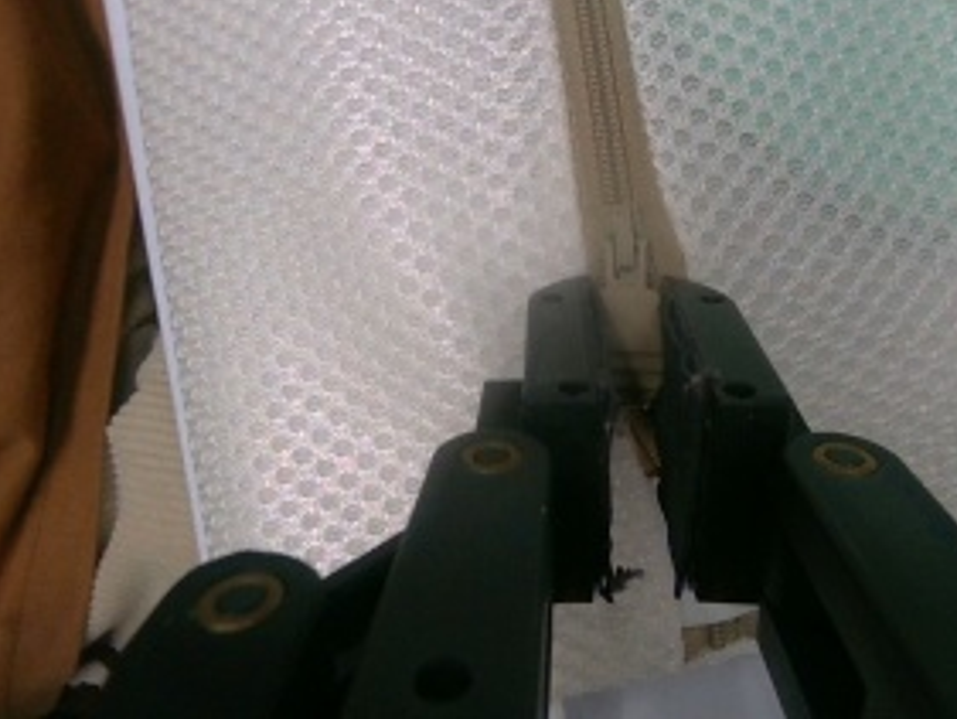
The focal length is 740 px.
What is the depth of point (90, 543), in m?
0.196
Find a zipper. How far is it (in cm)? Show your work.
Location: (635, 250)
Endpoints: (572, 158), (649, 141)
Size in the image = sqrt((649 - 572)**2 + (158 - 141)**2) = 79 px
True size ~ 1.2 cm
Depth = focal length * true size / size in the image = 740 * 1.2 / 79 = 11.2 cm
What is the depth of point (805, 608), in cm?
6.7
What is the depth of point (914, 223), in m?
0.135
